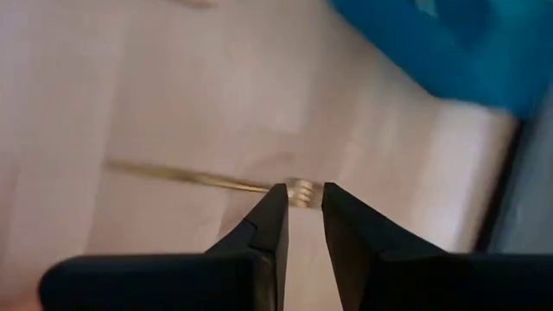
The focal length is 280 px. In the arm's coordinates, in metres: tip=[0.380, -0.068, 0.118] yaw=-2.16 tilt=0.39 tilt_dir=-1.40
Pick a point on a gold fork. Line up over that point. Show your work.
Gold fork: pixel (191, 176)
Spot straight below the gripper: (244, 163)
Error right in the image: about -0.041 m
Error up in the image: about -0.008 m
Image right, in the arm's axes = (cos(yaw), sin(yaw)) = (cos(-2.16), sin(-2.16)) = (-0.556, -0.831)
Image up, in the arm's axes = (-sin(yaw), cos(yaw)) = (0.831, -0.556)
Move = error right * image right + error up * image up = -0.041 * (-0.556, -0.831) + (-0.008) * (0.831, -0.556) = (0.016, 0.039) m
Target = tip + move = (0.380, -0.068) + (0.016, 0.039) = (0.396, -0.029) m
Distance to move = sqrt(0.016^2 + 0.039^2) = 0.042 m
Lined up before moving (within 0.02 m)? 0.042 >= 0.02, so no
